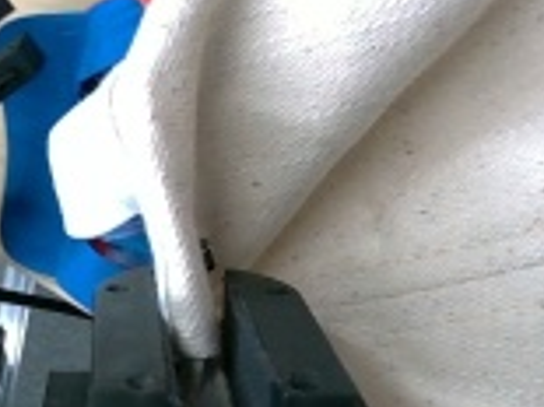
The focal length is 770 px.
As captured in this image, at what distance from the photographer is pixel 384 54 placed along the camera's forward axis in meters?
0.128

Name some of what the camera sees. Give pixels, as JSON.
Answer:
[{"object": "blue cap", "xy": [61, 92]}]

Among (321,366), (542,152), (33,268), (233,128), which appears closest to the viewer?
(321,366)

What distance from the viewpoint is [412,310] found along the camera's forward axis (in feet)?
0.556

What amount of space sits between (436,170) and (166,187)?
85mm

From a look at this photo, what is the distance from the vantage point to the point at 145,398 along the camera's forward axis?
7.8 centimetres

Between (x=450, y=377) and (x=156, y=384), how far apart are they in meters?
0.106

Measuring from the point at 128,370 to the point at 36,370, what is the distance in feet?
5.172

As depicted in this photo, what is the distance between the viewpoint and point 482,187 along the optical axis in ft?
0.560

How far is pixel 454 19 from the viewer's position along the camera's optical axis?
0.133m

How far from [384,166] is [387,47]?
1.72 inches

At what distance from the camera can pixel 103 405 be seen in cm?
7.8

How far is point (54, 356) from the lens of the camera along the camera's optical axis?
5.045 feet

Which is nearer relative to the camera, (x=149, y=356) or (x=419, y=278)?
(x=149, y=356)

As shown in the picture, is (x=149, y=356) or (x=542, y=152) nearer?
(x=149, y=356)

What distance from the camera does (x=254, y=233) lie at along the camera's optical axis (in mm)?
139

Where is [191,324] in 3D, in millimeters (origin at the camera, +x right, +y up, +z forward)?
(-11, -16, 101)

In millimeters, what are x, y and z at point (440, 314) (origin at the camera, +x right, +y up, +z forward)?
(35, -24, 170)
